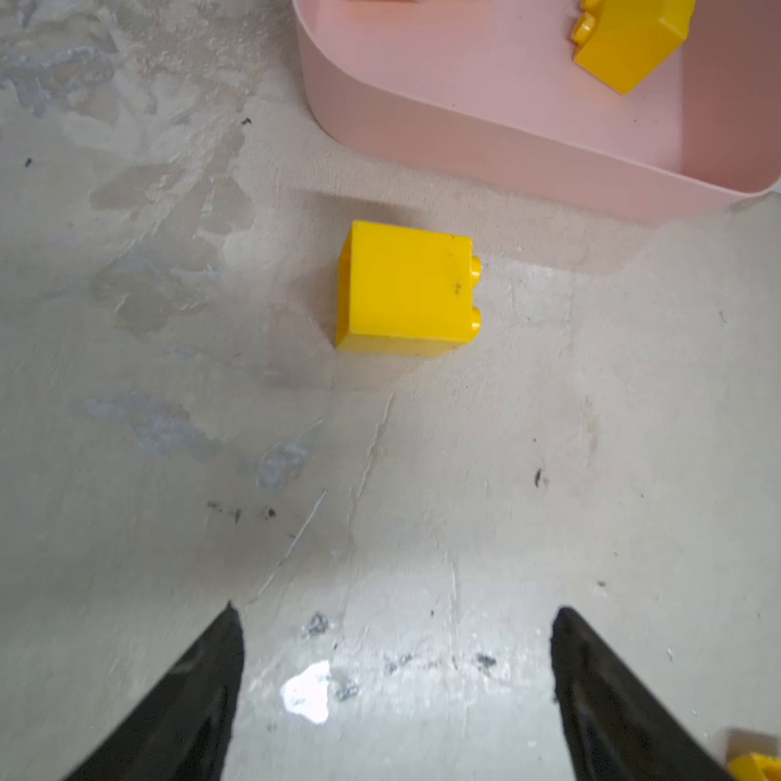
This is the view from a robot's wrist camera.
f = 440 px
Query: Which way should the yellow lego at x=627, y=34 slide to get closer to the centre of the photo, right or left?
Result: Left
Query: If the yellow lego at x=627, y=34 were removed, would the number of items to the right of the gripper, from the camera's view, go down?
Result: Yes
